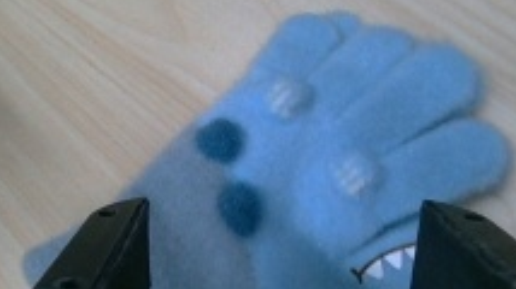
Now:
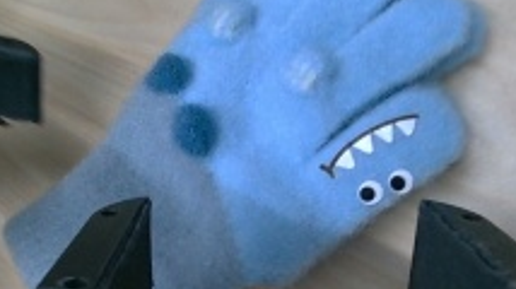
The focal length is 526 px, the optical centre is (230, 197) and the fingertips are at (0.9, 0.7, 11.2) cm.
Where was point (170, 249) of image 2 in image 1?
out of view
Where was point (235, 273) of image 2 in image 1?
out of view
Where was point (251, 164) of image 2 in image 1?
[289, 252]
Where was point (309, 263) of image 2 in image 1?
out of view
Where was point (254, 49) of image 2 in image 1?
[307, 135]
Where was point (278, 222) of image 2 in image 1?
out of view
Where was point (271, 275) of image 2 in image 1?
out of view
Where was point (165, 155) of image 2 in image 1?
[201, 218]
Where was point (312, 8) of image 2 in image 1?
[369, 110]
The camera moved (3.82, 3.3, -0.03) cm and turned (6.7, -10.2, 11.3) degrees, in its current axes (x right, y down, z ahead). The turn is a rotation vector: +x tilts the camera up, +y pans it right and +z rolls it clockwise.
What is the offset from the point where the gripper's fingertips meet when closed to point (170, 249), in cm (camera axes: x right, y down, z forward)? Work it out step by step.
Match in image 1: out of view, so can't triangulate
Depth ≈ 13.3 cm
Right of the camera = (x − centre x) × depth ÷ focal length = (170 − 230) × 13.3 ÷ 526 = -1.5 cm
Down from the camera = (y − centre y) × depth ÷ focal length = (249 − 197) × 13.3 ÷ 526 = 1.3 cm
Offset = (right, down, depth) − fingertips = (-1.5, 1.3, 13.3) − (0.9, 0.7, 11.2) = (-2.4, 0.6, 2.1) cm
Between the fingers? no
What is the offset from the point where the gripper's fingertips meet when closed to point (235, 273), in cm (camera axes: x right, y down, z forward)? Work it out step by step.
Match in image 1: out of view, so can't triangulate
Depth ≈ 12.7 cm
Right of the camera = (x − centre x) × depth ÷ focal length = (235 − 230) × 12.7 ÷ 526 = 0.1 cm
Down from the camera = (y − centre y) × depth ÷ focal length = (273 − 197) × 12.7 ÷ 526 = 1.8 cm
Offset = (right, down, depth) − fingertips = (0.1, 1.8, 12.7) − (0.9, 0.7, 11.2) = (-0.8, 1.1, 1.5) cm
Between the fingers? maybe
